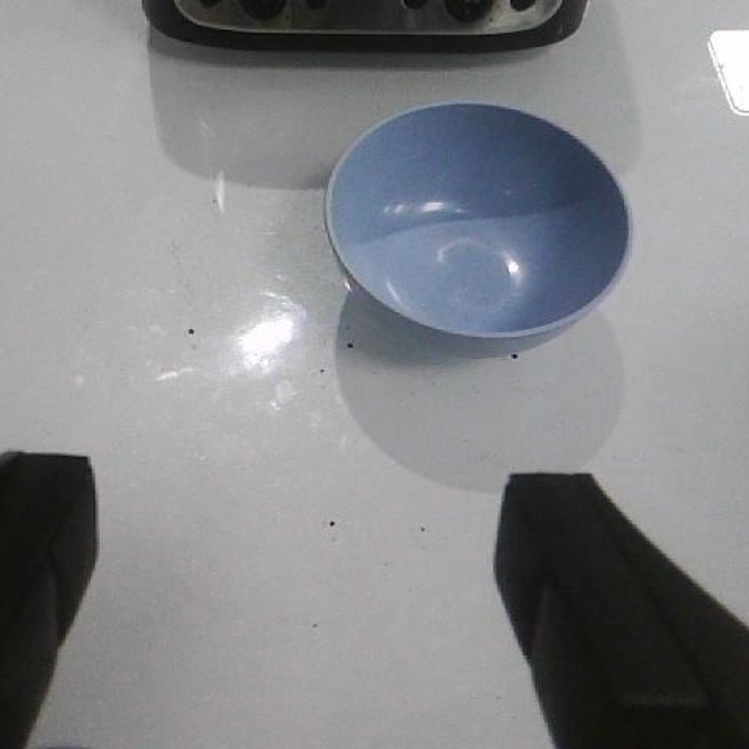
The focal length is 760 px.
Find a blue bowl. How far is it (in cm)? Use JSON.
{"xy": [475, 217], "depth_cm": 40.1}
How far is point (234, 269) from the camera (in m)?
0.396
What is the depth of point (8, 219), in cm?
41.3
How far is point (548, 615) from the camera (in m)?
0.089
